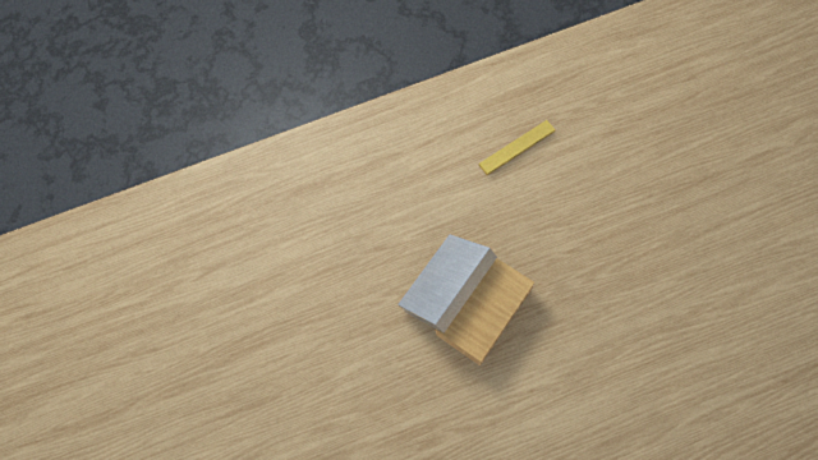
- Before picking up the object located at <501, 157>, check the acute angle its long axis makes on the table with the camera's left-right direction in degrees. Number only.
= 33
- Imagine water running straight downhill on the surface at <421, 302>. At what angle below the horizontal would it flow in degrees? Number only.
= 37
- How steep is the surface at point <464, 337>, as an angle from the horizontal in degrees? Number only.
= 1
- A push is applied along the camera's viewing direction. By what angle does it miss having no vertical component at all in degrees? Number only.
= 69
